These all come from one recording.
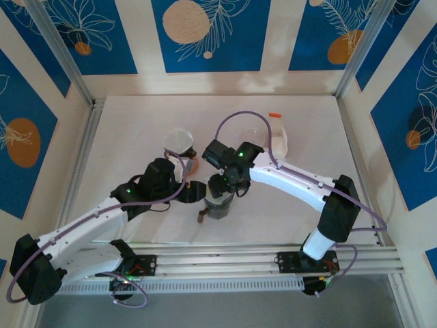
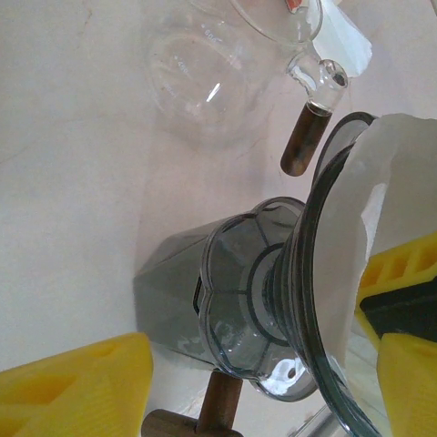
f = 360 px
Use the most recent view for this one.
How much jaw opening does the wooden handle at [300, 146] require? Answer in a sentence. From the image, the width of the wooden handle at [300, 146] is estimated at 21 mm.
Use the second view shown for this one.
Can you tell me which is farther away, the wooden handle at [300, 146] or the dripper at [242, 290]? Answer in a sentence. Of the wooden handle at [300, 146] and the dripper at [242, 290], the more distant from the viewpoint is the wooden handle.
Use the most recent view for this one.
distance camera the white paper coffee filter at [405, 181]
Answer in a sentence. The white paper coffee filter at [405, 181] appears at a camera distance of 117 mm.
